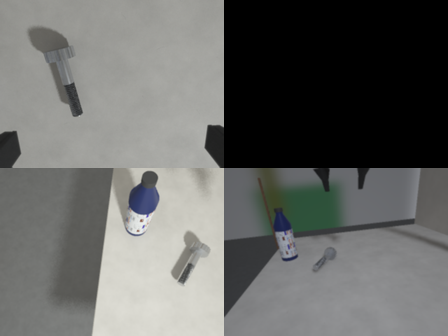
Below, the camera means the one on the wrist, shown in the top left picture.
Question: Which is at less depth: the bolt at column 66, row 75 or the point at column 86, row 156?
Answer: the bolt at column 66, row 75

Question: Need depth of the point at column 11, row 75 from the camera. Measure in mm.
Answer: 337 mm

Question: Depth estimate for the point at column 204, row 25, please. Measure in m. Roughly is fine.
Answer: 0.31 m

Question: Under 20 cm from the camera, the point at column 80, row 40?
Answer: no

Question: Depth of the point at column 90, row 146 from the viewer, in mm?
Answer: 380 mm

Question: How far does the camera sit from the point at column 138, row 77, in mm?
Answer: 335 mm

